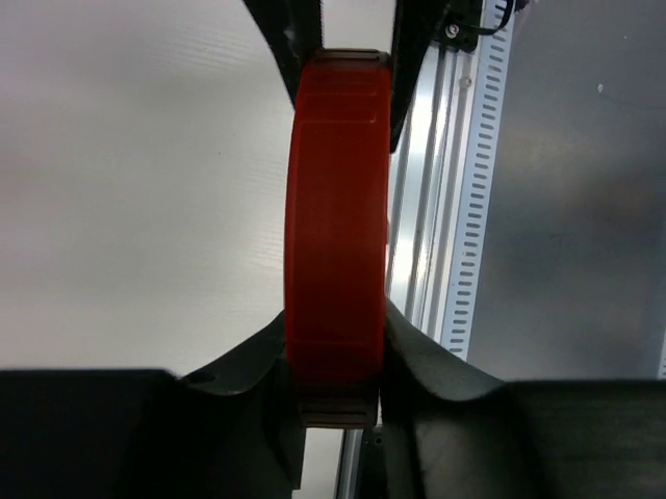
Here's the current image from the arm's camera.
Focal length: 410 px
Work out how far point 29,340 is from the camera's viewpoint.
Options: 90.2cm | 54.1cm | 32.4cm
32.4cm
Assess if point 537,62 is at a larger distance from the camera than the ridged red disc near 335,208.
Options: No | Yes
Yes
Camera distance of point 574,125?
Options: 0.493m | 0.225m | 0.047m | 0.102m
0.493m
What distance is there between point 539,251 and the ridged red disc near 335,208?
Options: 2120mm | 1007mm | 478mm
478mm
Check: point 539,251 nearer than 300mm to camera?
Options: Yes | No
No
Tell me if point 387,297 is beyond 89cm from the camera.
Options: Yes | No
No
